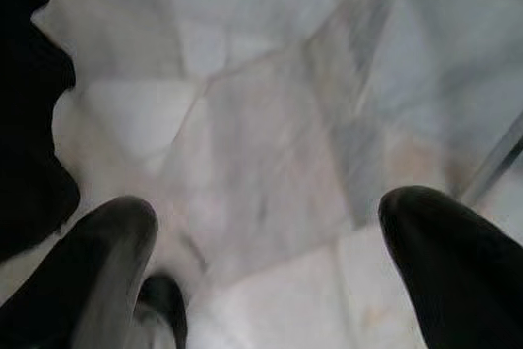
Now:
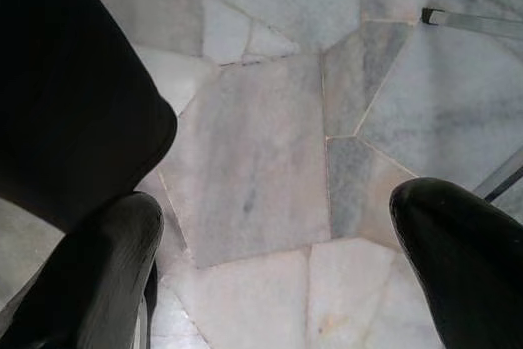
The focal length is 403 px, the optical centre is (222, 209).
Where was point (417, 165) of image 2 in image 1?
[430, 133]
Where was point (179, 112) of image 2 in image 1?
[173, 137]
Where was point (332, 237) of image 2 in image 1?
[355, 227]
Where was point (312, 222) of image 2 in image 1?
[326, 216]
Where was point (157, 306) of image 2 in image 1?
[189, 332]
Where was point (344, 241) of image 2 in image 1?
[369, 228]
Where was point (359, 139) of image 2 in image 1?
[362, 120]
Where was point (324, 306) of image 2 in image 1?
[359, 299]
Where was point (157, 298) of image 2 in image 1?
[188, 324]
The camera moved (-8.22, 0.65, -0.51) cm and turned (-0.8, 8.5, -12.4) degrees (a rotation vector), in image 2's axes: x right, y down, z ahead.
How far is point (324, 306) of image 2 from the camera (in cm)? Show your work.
Match in image 1: (359, 299)
Lens distortion: small
Corrected for the turn = (359, 299) rotated by (0.8, -8.5, 12.4) degrees = (274, 310)
Disparity in x = 274 - 324 = -50 px
Pixels from centre = 274 - 222 = 52 px
Depth = (focal length · move right - pixels from centre · move ahead) / disparity = (403 · (-8.22) - 52 · (-0.51)) / (-50) = (-3312.66 - (-26.52)) / (-50) = -3286.14 / (-50) = 65.7 cm
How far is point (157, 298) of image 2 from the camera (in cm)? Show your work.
Match in image 1: (188, 324)
Lens distortion: small
Corrected for the turn = (188, 324) rotated by (0.8, -8.5, 12.4) degrees = (103, 304)
Disparity in x = 103 - 157 = -54 px
Pixels from centre = 103 - 222 = -119 px
Depth = (focal length · move right - pixels from centre · move ahead) / disparity = (403 · (-8.22) - (-119) · (-0.51)) / (-54) = (-3312.66 - 60.69) / (-54) = -3373.35 / (-54) = 62.5 cm
